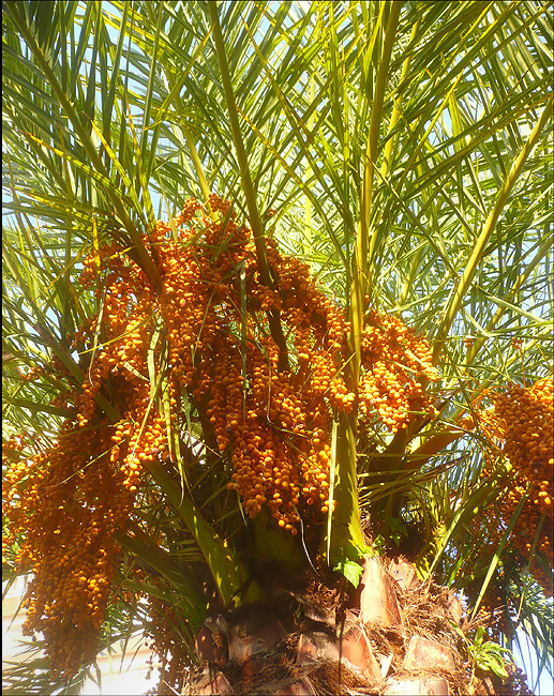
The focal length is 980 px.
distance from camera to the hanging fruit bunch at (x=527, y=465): 1.94 metres
